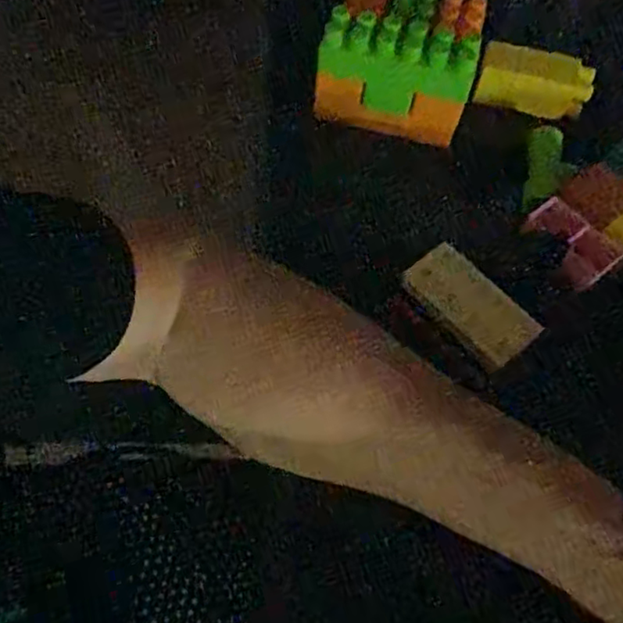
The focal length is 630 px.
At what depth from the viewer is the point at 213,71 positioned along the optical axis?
1.084ft

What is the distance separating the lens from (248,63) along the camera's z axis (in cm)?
34.1

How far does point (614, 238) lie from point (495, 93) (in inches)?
4.85

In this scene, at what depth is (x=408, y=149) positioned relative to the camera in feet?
1.394

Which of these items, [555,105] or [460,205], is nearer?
[555,105]

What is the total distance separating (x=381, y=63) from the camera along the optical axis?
351mm

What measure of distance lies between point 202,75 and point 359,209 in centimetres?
15.6

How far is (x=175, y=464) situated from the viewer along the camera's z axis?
0.331m

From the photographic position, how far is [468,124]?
1.382 feet

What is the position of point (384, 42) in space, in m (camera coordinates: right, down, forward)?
(0.040, -0.150, 0.344)

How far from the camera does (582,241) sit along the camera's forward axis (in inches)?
13.62

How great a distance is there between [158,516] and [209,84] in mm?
236

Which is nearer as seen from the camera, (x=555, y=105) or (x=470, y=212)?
(x=555, y=105)

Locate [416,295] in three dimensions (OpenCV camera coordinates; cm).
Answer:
(5.2, -0.9, 31.9)

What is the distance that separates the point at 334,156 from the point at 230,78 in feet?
0.328

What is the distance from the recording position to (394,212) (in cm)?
44.7

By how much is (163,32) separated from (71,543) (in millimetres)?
256

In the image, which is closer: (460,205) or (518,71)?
(518,71)

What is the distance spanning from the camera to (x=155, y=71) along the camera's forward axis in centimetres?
31.2

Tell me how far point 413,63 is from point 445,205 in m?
0.124

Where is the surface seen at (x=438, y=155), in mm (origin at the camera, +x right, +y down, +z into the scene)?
(86, -108, 433)
